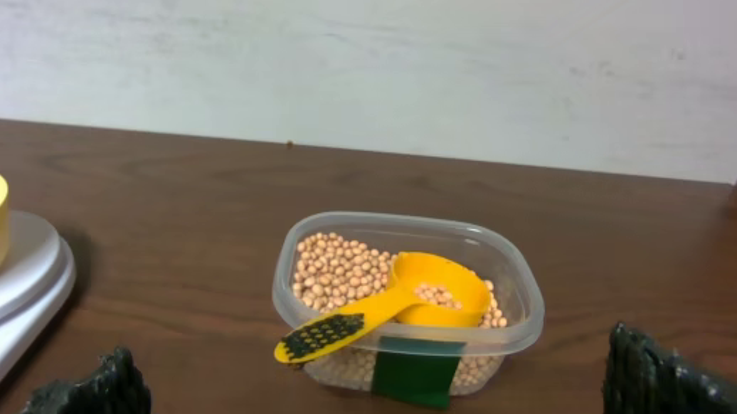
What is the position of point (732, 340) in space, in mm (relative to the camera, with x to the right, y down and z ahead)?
(293, 108, 370)

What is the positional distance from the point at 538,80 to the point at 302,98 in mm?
295

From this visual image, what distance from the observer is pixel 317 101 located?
586mm

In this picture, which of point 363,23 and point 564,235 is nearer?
point 564,235

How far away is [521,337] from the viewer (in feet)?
0.811

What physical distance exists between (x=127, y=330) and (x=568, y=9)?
55.7cm

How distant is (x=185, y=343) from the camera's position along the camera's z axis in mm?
305

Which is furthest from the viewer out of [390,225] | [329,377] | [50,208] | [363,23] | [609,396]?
[363,23]

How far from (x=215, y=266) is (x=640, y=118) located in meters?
0.558

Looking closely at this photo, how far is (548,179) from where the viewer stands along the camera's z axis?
0.603 m

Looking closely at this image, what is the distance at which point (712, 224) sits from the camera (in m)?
0.545

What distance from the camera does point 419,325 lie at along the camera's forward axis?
0.242 m

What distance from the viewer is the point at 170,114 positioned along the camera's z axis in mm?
588

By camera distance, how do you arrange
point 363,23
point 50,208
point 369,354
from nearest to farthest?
1. point 369,354
2. point 50,208
3. point 363,23

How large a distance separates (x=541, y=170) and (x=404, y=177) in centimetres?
20.1

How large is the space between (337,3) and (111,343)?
0.422m

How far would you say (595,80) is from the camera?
58.3 centimetres

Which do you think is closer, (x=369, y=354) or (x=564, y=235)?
(x=369, y=354)

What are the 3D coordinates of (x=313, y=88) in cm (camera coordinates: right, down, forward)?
(-6.8, -14.6, 57.8)

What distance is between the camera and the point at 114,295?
0.336 meters

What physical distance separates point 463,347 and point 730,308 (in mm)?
319

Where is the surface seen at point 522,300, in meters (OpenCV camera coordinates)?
(0.094, 0.058, 0.282)

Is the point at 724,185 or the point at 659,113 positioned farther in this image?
the point at 724,185
